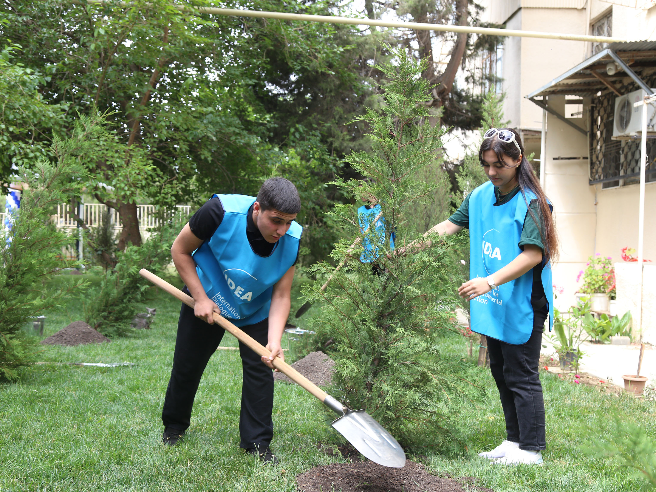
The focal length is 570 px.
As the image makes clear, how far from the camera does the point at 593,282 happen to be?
28.3ft

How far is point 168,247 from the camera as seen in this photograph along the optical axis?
8.81 m

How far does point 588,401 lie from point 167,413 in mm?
3422

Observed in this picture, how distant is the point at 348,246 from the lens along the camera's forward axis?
345cm

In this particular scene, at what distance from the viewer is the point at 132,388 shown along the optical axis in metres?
5.18

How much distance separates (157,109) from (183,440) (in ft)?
28.3

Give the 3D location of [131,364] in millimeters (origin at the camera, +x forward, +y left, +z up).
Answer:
(6254, 2160, -1301)

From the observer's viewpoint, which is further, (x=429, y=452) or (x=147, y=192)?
(x=147, y=192)

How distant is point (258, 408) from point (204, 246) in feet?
3.31

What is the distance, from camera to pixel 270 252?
3.25 metres

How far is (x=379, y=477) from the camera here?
305cm

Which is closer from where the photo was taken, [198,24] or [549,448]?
[549,448]

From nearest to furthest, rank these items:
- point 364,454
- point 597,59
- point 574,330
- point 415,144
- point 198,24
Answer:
point 364,454 → point 415,144 → point 574,330 → point 597,59 → point 198,24

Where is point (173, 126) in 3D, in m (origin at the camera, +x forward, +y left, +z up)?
(11.26, 3.06, 2.36)

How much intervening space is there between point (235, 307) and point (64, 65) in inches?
354

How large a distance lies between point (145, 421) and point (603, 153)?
884 cm

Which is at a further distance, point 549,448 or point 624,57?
point 624,57

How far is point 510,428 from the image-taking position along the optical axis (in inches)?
140

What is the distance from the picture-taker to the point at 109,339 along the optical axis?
8.02 meters

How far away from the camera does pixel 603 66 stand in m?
8.67

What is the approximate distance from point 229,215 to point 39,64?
9.67 m

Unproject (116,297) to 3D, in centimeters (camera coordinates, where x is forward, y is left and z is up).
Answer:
(846, 313, -77)

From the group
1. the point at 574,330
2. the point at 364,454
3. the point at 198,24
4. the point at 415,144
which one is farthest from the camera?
the point at 198,24
